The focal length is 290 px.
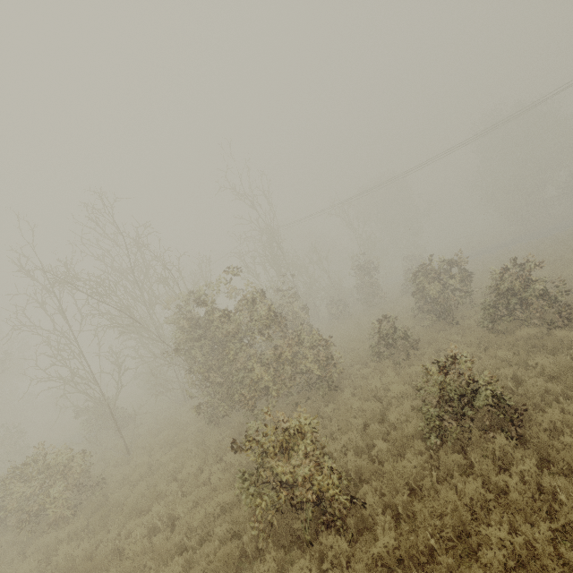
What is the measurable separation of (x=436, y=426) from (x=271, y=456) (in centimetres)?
390

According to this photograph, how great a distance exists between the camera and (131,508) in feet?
28.4

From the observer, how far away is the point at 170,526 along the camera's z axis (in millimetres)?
8094

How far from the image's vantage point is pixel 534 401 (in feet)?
24.0

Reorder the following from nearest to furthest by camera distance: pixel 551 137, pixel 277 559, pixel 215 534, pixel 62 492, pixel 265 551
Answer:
pixel 277 559 < pixel 265 551 < pixel 215 534 < pixel 62 492 < pixel 551 137

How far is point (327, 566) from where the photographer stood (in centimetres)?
499

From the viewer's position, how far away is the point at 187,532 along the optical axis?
23.4 feet

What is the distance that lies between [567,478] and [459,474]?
1924 mm

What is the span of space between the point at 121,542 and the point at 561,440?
1106cm

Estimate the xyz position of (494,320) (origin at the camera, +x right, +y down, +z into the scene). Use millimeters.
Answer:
(8497, 1371, 11695)

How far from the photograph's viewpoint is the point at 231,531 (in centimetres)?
686

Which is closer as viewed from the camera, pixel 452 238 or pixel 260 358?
pixel 260 358

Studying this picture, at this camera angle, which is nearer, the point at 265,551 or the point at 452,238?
the point at 265,551

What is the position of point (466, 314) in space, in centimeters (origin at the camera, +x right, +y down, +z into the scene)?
(919, 144, 1460)

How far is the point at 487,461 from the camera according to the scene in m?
6.00

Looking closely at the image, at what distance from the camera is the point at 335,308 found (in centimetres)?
2597

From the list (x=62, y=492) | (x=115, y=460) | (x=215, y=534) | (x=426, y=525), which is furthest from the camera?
(x=115, y=460)

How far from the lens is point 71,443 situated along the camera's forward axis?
38.7ft

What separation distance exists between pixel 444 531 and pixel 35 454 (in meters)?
13.6

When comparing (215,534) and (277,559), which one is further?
(215,534)
